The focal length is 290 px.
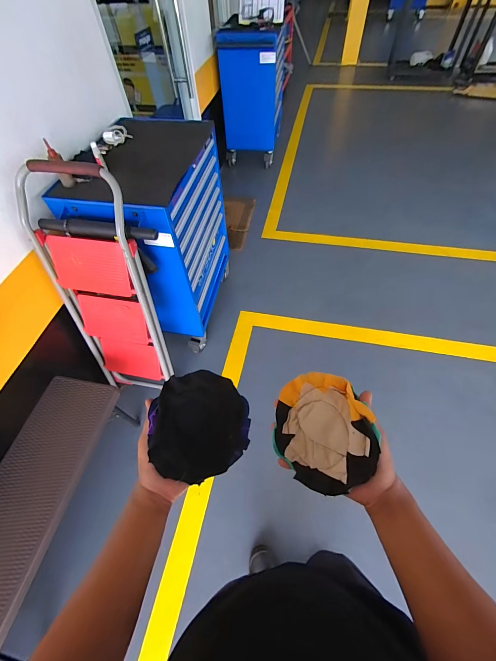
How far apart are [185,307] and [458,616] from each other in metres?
1.226

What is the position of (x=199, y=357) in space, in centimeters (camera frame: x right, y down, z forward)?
(-27.2, 15.3, 160.4)

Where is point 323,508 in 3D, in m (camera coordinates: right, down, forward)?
(0.289, 0.679, 1.096)

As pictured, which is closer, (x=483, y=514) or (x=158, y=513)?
(x=158, y=513)

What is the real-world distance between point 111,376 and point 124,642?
1.226 m

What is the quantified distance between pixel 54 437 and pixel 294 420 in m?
1.063

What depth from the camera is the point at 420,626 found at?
0.309 metres

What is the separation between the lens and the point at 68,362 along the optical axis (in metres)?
1.232

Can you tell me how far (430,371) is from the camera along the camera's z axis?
5.146 ft

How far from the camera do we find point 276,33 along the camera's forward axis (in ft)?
6.786

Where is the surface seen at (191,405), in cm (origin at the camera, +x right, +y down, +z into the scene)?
(-8.7, 11.7, 44.8)

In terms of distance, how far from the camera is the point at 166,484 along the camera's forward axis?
405mm

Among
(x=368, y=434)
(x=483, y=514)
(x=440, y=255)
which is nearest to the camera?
(x=368, y=434)

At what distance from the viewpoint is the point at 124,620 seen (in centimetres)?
33.2

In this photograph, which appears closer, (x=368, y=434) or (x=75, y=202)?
(x=368, y=434)

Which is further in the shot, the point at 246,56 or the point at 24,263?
the point at 246,56

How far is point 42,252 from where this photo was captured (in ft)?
3.192

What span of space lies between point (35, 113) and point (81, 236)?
0.470 m

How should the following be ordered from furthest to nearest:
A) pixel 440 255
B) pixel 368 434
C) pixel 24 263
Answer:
1. pixel 440 255
2. pixel 24 263
3. pixel 368 434

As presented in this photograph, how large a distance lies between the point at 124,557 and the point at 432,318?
7.492ft

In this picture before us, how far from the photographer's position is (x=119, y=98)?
1.285 meters

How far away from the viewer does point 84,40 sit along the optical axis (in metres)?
1.089

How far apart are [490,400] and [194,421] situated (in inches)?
64.89
